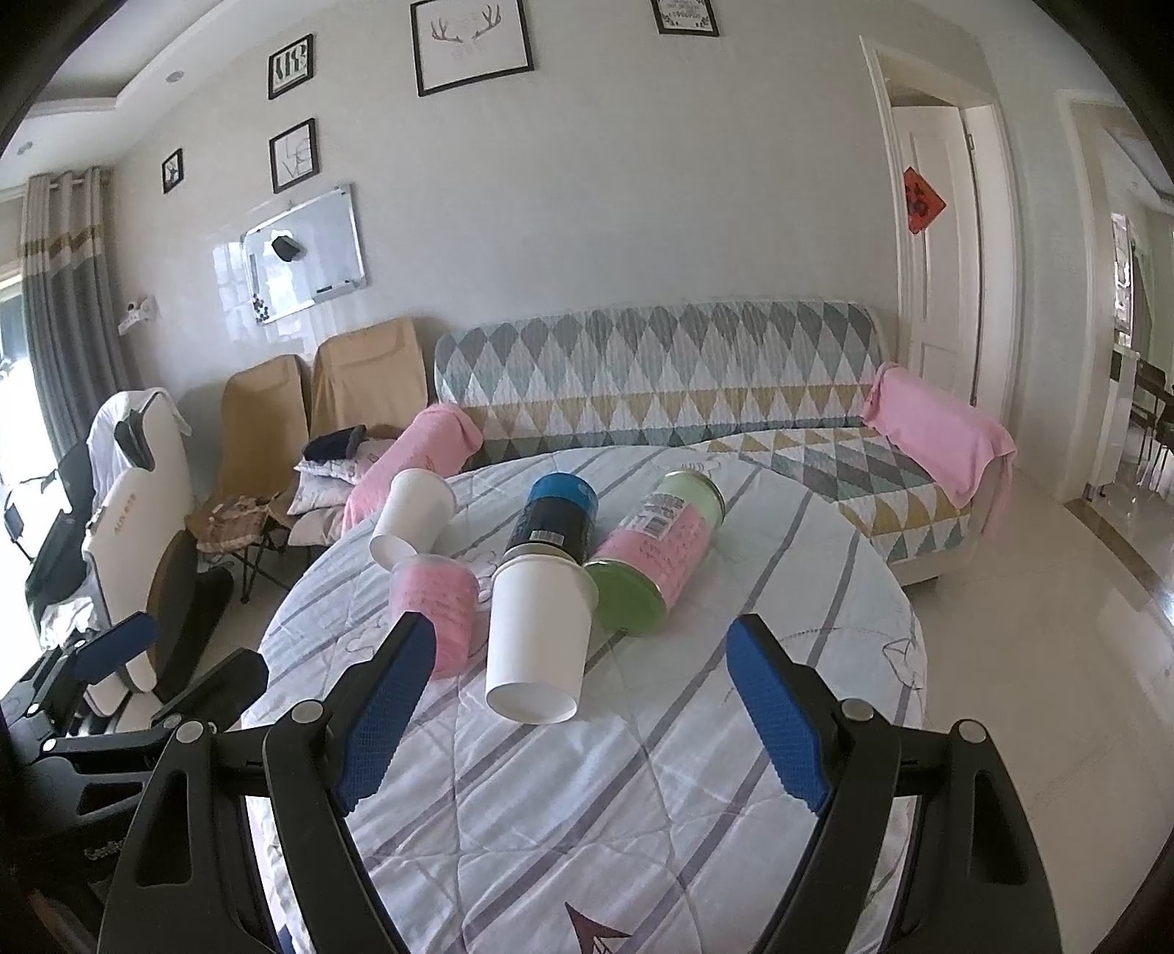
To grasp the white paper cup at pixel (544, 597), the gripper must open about 5.6 cm.
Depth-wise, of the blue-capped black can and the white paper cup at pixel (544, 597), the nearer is the white paper cup.
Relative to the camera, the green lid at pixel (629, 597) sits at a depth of 28.2 cm.
